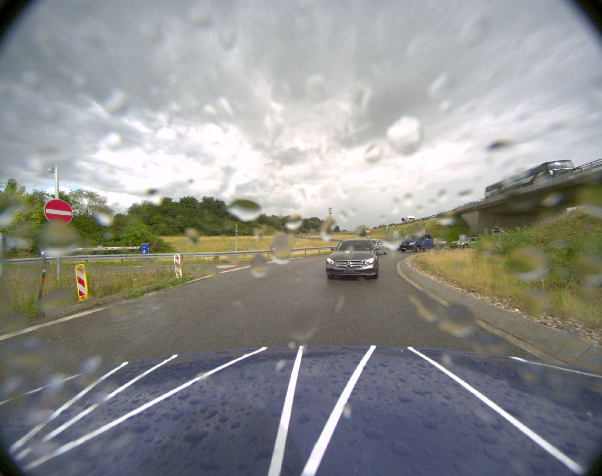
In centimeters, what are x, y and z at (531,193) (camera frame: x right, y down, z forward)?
(2669, -545, 2459)

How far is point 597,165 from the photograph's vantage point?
17.6m

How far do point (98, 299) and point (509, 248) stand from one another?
1561cm

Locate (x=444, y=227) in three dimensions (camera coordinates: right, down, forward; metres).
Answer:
(27.91, -2.49, 41.52)

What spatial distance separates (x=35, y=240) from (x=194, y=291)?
26064 mm

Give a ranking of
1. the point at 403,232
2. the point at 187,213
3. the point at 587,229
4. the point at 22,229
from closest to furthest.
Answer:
1. the point at 587,229
2. the point at 22,229
3. the point at 403,232
4. the point at 187,213

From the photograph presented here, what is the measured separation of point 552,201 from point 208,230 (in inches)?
3324

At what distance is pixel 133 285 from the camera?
20.7 ft

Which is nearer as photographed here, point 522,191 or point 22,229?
point 22,229

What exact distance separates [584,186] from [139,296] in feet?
111

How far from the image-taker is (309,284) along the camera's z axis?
7.73 meters

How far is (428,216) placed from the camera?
6548 cm

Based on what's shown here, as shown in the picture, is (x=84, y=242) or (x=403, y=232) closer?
(x=84, y=242)

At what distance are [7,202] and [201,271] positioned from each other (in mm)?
29063

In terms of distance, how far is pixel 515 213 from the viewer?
35041mm

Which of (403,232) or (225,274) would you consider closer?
(225,274)

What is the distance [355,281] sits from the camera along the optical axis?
7.71 meters

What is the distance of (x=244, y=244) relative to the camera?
47.1 m

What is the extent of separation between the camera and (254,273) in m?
10.5

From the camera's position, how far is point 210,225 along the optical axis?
3145 inches

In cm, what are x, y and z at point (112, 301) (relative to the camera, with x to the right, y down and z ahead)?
(-529, 169, 591)

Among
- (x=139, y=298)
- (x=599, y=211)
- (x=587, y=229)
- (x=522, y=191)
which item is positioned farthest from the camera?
(x=522, y=191)

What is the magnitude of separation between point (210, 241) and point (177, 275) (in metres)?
39.8
